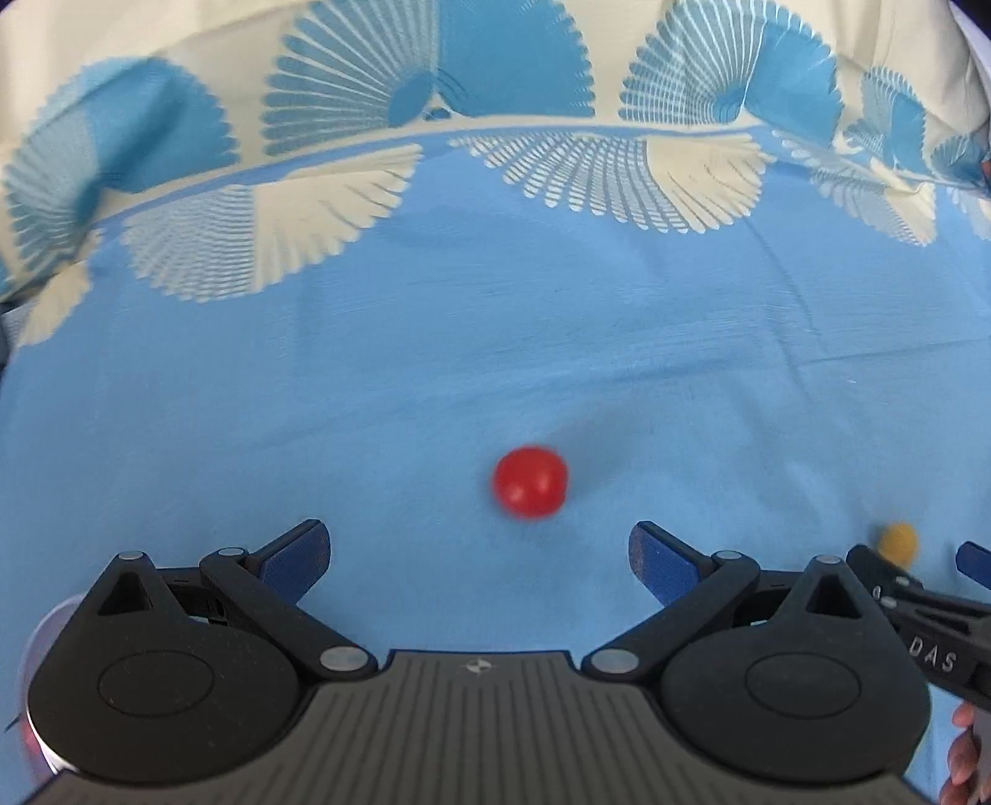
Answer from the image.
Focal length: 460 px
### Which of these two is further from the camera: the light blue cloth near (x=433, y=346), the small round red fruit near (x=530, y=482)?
The light blue cloth.

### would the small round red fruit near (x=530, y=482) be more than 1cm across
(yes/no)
Yes.

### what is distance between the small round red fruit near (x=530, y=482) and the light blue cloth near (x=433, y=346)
About 9.3cm.

